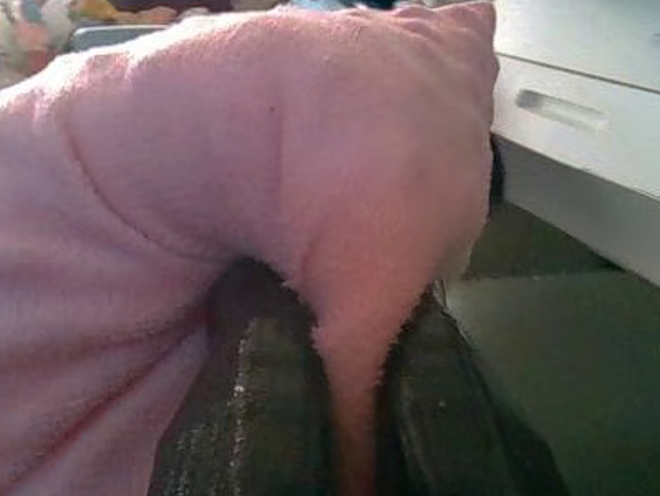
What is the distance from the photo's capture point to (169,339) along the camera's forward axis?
0.319 feet

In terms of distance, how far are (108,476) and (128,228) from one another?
34 millimetres

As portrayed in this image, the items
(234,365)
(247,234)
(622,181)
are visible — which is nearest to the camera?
(234,365)

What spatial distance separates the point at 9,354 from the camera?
88 millimetres

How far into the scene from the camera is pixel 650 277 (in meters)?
0.70

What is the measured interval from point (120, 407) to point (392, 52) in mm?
63

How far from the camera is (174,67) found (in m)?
0.09

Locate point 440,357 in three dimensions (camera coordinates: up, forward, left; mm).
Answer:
(-11, 68, -11)

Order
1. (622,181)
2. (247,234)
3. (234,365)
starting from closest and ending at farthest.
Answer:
1. (234,365)
2. (247,234)
3. (622,181)

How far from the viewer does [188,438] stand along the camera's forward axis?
0.06 metres

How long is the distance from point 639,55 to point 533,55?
139mm

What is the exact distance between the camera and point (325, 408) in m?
0.07

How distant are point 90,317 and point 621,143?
0.63 metres

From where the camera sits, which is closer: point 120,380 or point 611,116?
point 120,380

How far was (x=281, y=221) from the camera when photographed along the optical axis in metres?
0.08

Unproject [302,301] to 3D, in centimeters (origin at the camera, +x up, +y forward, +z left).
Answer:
(-0.6, 8.0, 0.3)

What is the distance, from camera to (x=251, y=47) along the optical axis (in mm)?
89

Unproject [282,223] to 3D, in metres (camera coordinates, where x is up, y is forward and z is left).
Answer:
(0.003, 0.083, 0.006)

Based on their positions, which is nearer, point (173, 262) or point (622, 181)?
point (173, 262)

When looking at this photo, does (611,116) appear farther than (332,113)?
Yes

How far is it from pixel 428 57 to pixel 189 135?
39 millimetres

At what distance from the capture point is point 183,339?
98 millimetres

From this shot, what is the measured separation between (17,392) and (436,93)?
0.07m
